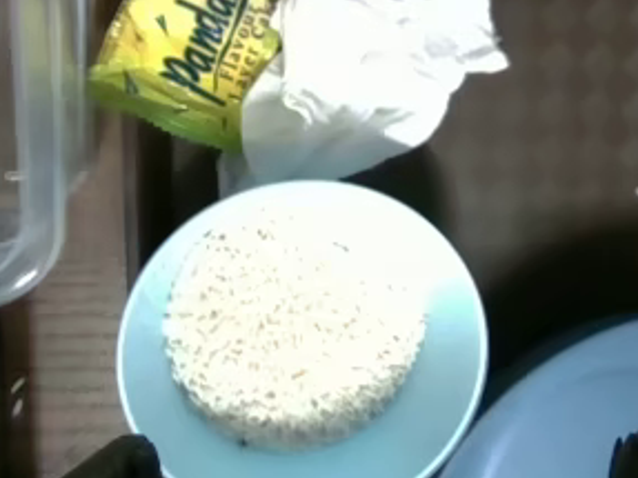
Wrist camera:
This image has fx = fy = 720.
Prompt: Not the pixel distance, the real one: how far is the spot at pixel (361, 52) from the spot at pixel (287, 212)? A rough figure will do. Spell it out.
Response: six centimetres

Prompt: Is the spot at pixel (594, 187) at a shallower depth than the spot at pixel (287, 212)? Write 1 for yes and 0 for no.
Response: 0

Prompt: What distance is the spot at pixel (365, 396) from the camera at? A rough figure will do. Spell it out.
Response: twenty-eight centimetres

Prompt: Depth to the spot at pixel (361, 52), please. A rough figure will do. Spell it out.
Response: twenty-four centimetres

